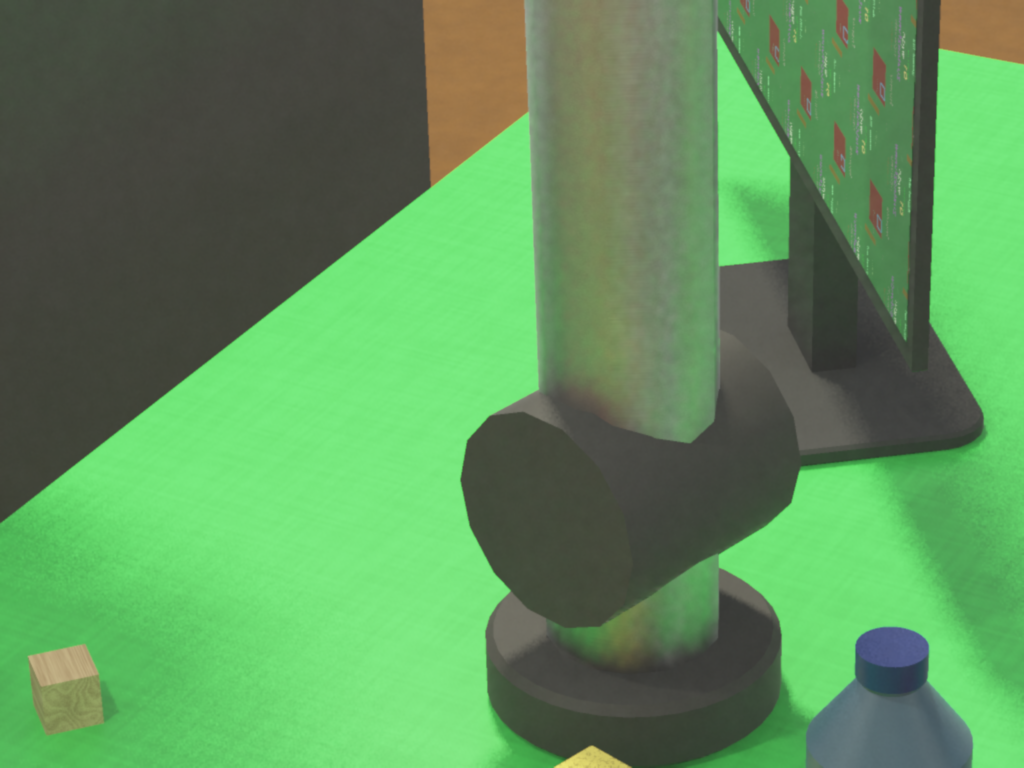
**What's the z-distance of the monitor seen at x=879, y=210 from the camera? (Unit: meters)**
1.66 metres.

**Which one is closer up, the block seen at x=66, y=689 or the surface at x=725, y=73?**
The block seen at x=66, y=689.

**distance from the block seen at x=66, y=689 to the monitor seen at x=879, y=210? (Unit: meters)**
0.45 metres.

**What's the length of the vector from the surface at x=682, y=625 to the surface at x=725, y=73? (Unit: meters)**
0.75 metres.

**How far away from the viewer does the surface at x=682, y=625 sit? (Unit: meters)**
1.59 metres.

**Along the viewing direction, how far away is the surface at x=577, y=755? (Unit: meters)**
1.54 metres.

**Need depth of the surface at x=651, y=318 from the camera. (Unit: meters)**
1.50 metres.

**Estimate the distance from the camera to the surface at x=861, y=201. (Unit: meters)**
1.69 metres.

